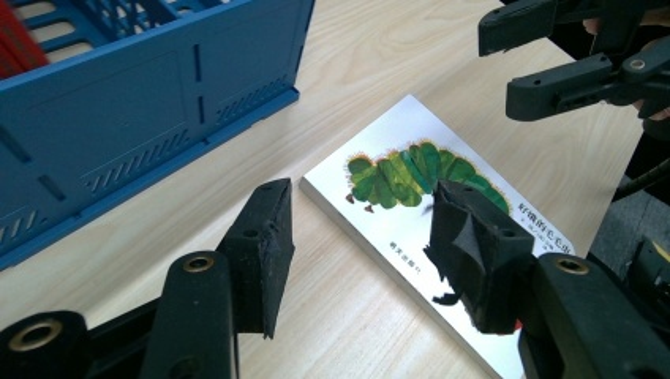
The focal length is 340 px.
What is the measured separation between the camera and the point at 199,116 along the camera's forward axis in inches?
8.03

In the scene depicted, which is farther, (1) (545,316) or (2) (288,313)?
(2) (288,313)

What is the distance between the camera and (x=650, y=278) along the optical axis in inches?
45.05

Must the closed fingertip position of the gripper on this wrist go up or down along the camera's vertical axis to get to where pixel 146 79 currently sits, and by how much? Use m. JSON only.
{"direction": "up", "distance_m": 0.057}

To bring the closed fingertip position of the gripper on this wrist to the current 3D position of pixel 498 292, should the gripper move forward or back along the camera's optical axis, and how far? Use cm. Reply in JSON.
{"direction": "back", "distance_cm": 3.7}

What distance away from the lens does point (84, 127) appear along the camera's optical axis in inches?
5.81

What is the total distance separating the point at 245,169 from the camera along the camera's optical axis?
23.0 centimetres

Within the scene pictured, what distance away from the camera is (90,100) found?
140 millimetres

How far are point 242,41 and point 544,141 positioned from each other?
295mm

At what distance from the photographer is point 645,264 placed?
3.840 ft

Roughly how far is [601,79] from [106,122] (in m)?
0.22

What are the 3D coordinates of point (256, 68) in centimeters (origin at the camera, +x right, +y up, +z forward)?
(-4.8, 7.5, 21.4)

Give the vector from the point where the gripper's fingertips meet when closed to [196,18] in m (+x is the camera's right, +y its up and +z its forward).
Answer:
(-0.071, 0.084, 0.038)

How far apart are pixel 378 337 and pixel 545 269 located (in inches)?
6.09

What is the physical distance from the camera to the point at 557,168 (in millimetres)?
318

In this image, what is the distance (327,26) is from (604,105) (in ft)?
1.08

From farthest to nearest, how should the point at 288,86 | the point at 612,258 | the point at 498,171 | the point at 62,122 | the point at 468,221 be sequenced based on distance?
the point at 612,258 > the point at 498,171 > the point at 288,86 > the point at 62,122 > the point at 468,221

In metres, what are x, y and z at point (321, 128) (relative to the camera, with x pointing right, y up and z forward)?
(-0.010, 0.047, 0.264)

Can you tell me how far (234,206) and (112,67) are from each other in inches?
4.03

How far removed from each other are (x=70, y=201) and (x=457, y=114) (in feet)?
0.97

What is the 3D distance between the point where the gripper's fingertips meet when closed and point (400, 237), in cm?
11.4

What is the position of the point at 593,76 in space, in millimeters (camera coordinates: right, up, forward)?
(114, 50, 149)

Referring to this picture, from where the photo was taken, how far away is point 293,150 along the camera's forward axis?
0.25m

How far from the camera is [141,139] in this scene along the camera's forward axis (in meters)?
0.18

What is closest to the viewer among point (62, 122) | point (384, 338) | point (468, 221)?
point (468, 221)

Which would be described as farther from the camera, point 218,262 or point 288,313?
point 288,313

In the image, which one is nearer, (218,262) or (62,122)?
(218,262)
